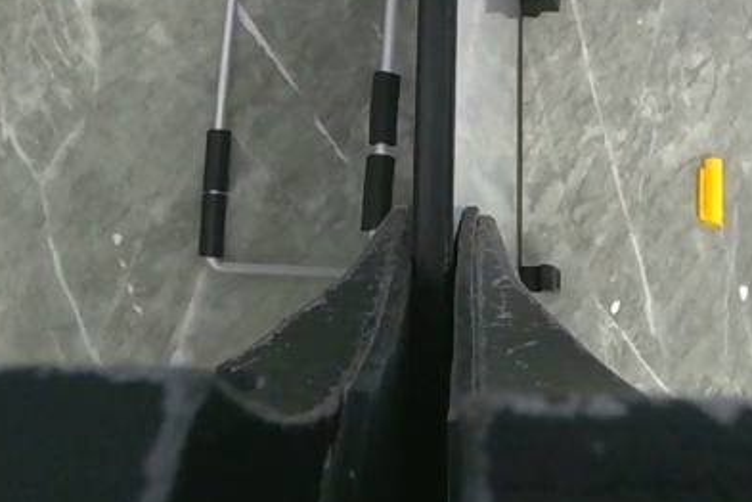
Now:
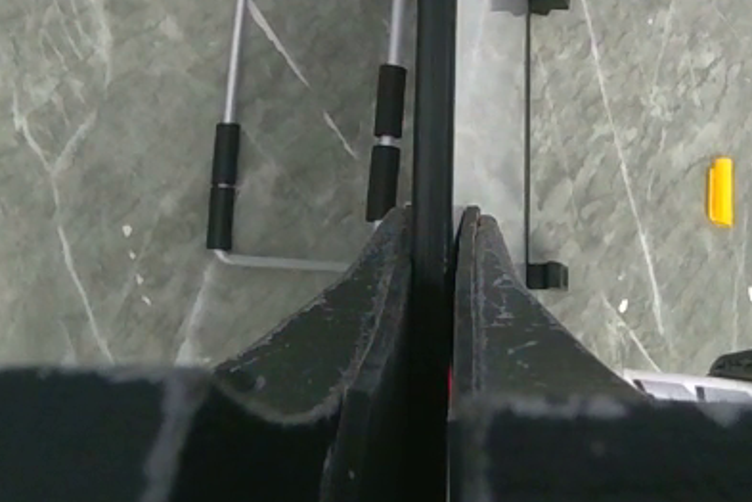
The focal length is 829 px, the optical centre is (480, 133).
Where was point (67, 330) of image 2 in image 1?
[58, 341]
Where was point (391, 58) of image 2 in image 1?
[384, 64]
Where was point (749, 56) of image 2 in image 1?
[738, 56]
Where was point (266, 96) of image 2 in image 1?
[257, 102]
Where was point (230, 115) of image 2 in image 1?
[221, 122]
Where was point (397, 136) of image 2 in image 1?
[391, 144]
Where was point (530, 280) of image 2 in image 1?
[525, 282]
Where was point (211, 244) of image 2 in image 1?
[203, 251]
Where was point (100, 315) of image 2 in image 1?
[91, 325]
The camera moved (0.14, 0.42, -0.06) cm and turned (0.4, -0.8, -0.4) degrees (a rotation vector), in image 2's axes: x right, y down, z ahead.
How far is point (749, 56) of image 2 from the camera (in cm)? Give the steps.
Match in image 1: (738, 56)
Lens distortion: small
With the camera's turn undone = (738, 56) rotated by (-0.4, 0.8, 0.4) degrees = (751, 63)
Disparity in y = 63 - 56 = 7 px, too small to triangulate
Depth by eye ≈ 54.9 cm
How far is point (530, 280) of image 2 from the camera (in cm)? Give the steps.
Match in image 1: (525, 282)
Lens distortion: small
With the camera's turn undone = (525, 282) rotated by (-0.4, 0.8, 0.4) degrees = (536, 288)
Disparity in y = 288 - 280 = 8 px, too small to triangulate
Depth by eye ≈ 41.1 cm
